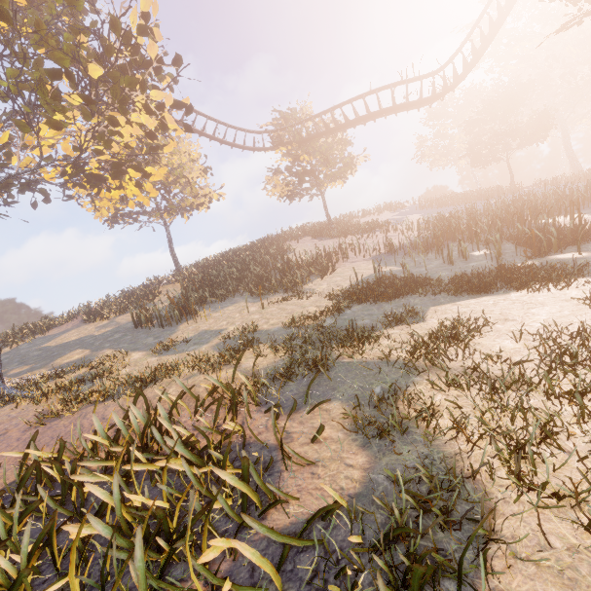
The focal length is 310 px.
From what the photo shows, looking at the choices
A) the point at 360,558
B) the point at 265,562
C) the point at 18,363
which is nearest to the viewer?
the point at 265,562

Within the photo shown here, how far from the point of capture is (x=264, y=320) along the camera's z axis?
11979 mm

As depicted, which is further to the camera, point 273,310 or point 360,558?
point 273,310

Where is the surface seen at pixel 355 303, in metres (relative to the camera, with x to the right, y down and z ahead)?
(2.18, 0.29, 11.29)

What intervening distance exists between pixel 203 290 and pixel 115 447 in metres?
16.0

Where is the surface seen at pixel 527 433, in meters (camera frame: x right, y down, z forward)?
(2.78, 1.66, 3.77)

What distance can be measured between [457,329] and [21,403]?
459 inches

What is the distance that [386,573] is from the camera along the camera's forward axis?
2.60 metres

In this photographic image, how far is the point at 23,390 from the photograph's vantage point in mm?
9669

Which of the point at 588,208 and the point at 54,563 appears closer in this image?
the point at 54,563

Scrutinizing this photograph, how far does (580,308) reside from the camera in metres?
6.80

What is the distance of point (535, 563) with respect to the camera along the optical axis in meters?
2.45

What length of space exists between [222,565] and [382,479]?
6.05 ft

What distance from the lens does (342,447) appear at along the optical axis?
168 inches

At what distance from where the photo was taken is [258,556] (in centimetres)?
236

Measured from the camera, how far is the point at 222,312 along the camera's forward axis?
15.0 m

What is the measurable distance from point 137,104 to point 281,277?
10.2 m

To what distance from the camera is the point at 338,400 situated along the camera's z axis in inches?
216

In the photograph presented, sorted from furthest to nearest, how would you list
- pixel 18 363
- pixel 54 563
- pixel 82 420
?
pixel 18 363 > pixel 82 420 > pixel 54 563

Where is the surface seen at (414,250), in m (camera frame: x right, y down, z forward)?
(6.59, -2.48, 17.32)

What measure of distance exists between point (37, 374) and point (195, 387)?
7.75 metres

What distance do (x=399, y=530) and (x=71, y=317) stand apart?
27.3 meters

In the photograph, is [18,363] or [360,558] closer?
[360,558]
